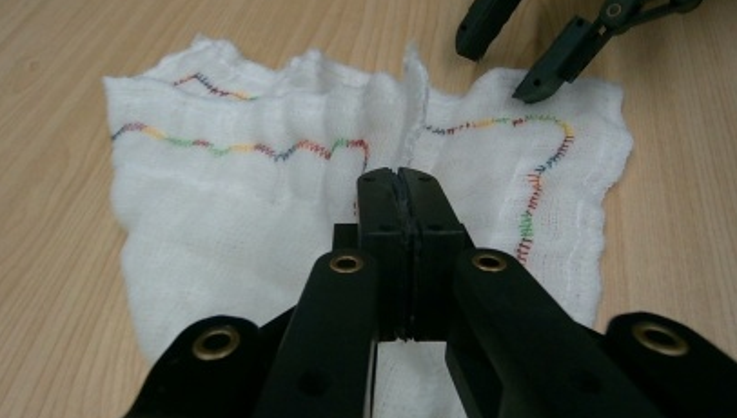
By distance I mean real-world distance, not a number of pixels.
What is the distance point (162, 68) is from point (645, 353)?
25.6cm

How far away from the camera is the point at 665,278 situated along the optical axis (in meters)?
0.150

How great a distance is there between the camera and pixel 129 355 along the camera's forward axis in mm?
153

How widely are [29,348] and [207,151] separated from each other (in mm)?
108

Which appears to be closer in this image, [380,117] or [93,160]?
[380,117]

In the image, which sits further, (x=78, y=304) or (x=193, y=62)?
(x=193, y=62)

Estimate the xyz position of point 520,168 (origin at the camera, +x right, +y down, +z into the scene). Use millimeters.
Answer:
(67, -18, 173)

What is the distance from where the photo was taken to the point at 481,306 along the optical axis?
0.216 ft

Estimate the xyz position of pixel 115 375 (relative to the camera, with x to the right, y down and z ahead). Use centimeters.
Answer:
(-9.7, 6.4, 14.9)

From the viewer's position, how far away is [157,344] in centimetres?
14.4

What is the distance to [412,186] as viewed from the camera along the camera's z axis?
0.366 feet

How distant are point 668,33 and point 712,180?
0.096 meters

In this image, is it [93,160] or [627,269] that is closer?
[627,269]

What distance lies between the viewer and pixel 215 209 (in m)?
0.171

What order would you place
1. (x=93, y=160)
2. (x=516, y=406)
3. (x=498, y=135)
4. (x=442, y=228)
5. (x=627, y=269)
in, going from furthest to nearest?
(x=93, y=160), (x=498, y=135), (x=627, y=269), (x=442, y=228), (x=516, y=406)

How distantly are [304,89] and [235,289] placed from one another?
102 millimetres

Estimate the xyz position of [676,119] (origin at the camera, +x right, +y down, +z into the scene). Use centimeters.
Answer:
(14.6, -4.3, 18.6)

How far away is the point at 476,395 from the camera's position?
7.0 centimetres

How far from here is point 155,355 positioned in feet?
0.469

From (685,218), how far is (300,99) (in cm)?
17.6

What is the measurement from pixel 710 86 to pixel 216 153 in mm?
244

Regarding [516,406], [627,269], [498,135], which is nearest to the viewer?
[516,406]

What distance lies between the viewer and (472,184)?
171mm
